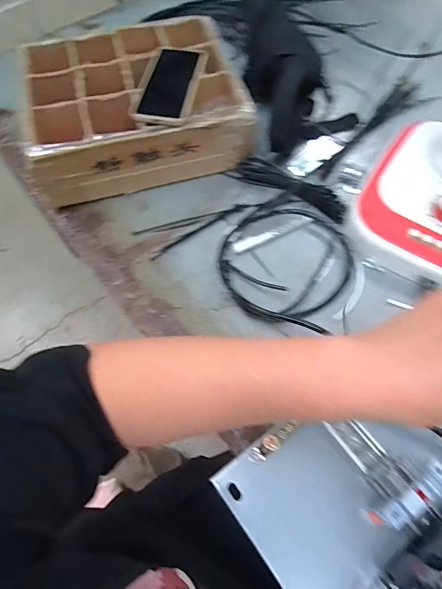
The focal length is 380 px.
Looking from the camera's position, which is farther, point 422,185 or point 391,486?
point 422,185

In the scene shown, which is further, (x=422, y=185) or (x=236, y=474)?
(x=422, y=185)

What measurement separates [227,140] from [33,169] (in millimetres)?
283

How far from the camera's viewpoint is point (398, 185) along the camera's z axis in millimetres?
557

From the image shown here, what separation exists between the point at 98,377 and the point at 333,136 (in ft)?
1.961

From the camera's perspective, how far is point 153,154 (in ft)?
1.871

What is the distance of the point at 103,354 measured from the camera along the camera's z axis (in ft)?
0.870

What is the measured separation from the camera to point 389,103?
701mm

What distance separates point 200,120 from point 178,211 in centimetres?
13.8

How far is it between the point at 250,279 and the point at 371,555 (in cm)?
33.1

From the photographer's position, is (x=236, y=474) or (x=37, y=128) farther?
(x=37, y=128)

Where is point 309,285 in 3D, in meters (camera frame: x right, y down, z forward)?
(0.125, -0.013, 0.536)

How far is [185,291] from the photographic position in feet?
1.762

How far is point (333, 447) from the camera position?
42.9 centimetres

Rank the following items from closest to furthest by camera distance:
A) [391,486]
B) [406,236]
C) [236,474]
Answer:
[391,486] → [236,474] → [406,236]

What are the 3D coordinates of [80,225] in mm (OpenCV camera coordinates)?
(-222, -110, 600)

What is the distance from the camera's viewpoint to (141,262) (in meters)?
0.553

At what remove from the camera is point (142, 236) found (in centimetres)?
57.1

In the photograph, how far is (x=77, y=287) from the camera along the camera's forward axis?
1.334 meters

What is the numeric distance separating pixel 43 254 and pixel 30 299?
0.529 feet

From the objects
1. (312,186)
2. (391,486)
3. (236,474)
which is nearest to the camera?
(391,486)

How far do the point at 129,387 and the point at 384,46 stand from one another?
78.4 centimetres

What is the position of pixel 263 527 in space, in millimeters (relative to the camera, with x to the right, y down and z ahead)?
(45, 246, 400)
